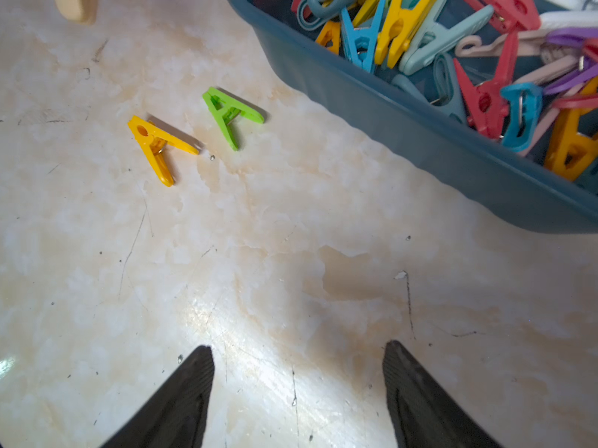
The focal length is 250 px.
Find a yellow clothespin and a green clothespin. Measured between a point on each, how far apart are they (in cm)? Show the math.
Yellow clothespin: at (403, 21), depth ≈ 14.5 cm
Green clothespin: at (226, 108), depth ≈ 17.3 cm
Offset in the image plane ≈ 11.6 cm
Depth offset = 17.3 − 14.5 = 2.8 cm
Total distance = √(offset in the image plane² + depth offset²) = √(11.6² + 2.8²) = 11.9 cm
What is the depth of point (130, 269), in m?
0.175
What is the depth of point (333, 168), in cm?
16.5
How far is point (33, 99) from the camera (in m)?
0.213
